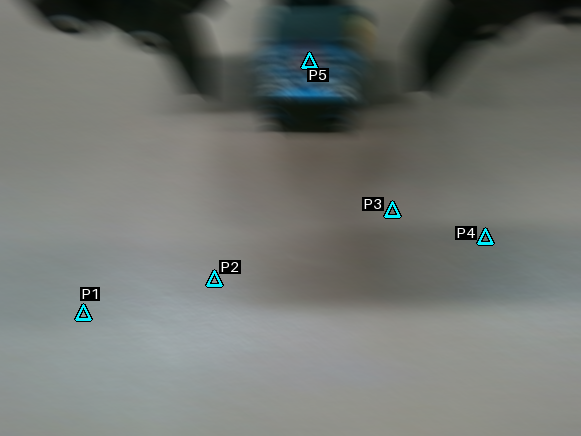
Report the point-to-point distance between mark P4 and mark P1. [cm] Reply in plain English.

As the crow flies, mark P4 to mark P1 is 15.7cm.

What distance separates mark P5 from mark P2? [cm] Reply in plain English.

The segment joining mark P5 and mark P2 has a length of 8.7cm.

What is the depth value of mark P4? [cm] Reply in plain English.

The z-distance from the camera to mark P4 is 13.7cm.

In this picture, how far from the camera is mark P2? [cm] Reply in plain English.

From the viewpoint of this photo, mark P2 is 13.4cm away.

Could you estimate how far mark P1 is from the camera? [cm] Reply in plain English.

The distance from the camera to mark P1 is 13.2cm.

